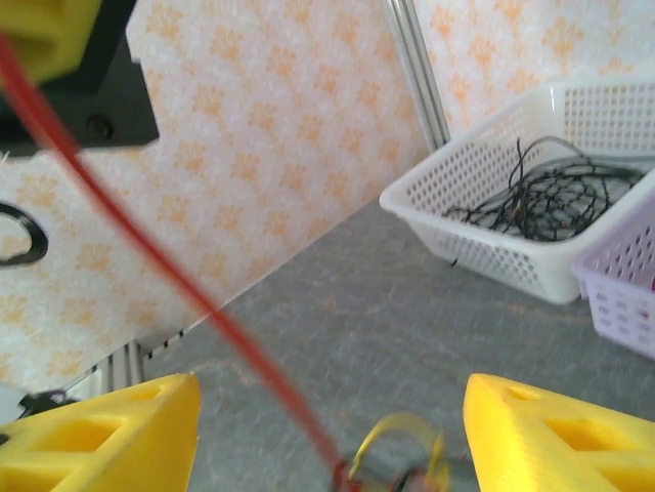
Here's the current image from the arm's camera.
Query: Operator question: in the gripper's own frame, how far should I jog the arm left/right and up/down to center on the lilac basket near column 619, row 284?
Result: Right by 209 mm; down by 81 mm.
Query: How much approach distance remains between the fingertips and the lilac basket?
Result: 177 mm.
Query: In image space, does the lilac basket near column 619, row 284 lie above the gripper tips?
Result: Yes.
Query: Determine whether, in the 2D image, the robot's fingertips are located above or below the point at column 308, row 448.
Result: Above.
